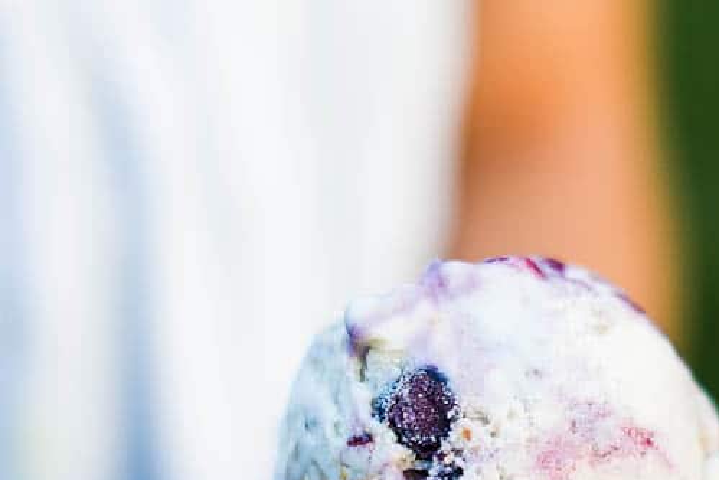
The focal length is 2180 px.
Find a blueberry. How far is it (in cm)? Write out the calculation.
Position in the image: (418, 410)
Endpoints: (412, 369), (425, 456)
Apparent span = sqrt((425 - 412)^2 + (456 - 369)^2) = 88 px
Physical span ≈ 1.2 cm
Depth = focal length * physical span / apparent span = 2180 * 1.2 / 88 = 29.7 cm
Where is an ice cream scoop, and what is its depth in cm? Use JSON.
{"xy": [502, 464], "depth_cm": 30.2}
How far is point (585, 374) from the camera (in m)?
0.30
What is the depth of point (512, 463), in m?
0.30
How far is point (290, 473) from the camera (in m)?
0.32
